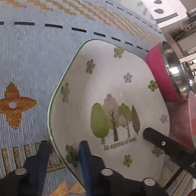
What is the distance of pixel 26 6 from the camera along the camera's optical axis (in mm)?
149

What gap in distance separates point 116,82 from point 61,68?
7.8 centimetres

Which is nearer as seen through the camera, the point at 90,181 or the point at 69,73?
the point at 90,181

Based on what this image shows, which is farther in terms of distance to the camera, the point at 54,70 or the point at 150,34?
the point at 150,34

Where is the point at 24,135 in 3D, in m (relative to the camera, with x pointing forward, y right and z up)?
(0.110, -0.063, -0.033)

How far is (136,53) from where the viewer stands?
27.9 cm

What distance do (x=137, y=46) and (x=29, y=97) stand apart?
0.261 m

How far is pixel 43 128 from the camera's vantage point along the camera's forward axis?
0.123m

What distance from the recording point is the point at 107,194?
0.206 ft

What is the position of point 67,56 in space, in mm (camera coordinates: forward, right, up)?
(165, -35, 51)

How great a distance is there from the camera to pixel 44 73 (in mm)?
140

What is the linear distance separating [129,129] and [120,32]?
7.53 inches

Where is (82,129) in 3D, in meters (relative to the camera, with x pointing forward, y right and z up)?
(0.140, -0.015, -0.031)

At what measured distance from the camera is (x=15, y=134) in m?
0.105

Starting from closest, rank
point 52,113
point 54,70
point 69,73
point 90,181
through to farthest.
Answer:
point 90,181 < point 52,113 < point 69,73 < point 54,70

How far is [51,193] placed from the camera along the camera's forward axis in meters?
0.109

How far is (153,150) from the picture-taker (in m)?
0.193

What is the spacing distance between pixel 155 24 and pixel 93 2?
359mm

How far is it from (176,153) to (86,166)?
0.345ft

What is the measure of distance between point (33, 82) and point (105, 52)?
0.091 metres

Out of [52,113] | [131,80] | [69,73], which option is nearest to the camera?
[52,113]

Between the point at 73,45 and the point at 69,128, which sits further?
the point at 73,45

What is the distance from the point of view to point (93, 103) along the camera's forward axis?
15.9cm
